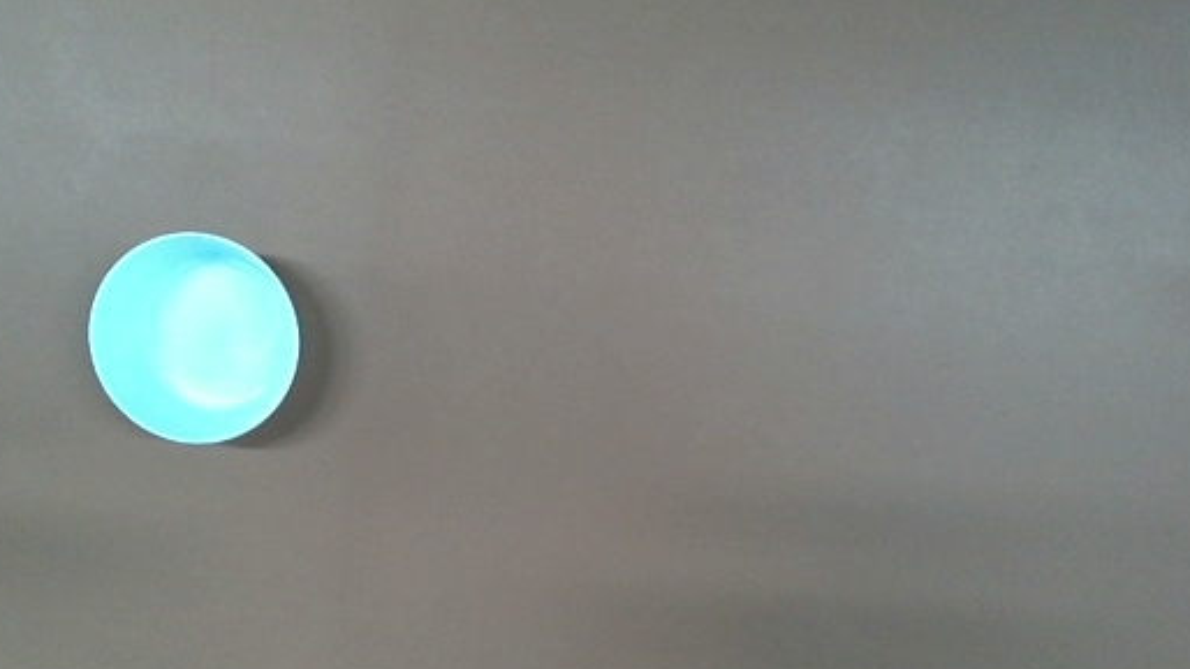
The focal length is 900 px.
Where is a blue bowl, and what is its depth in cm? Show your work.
Position in the image: (193, 336)
Edge pixels: (194, 232), (194, 443)
Span in the image = 443 - 232 = 211 px
True span ≈ 12.1 cm
Depth = focal length · true span / span in the image = 900 · 12.1 / 211 = 51.6 cm
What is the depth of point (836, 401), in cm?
54.7
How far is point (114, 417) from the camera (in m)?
0.555
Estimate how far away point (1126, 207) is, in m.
0.528
